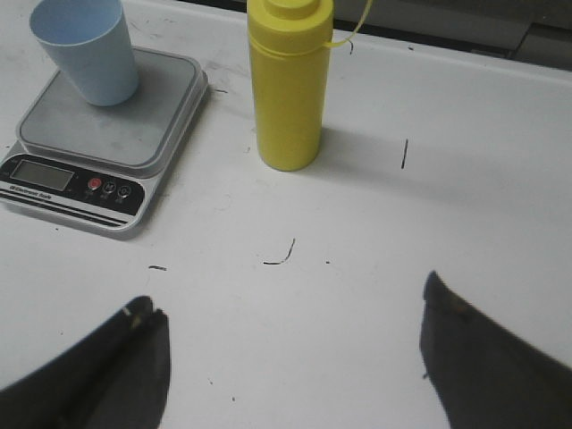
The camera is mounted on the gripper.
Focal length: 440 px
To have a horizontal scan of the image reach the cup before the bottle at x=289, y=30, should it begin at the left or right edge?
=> left
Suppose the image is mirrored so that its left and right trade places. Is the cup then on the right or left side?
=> right
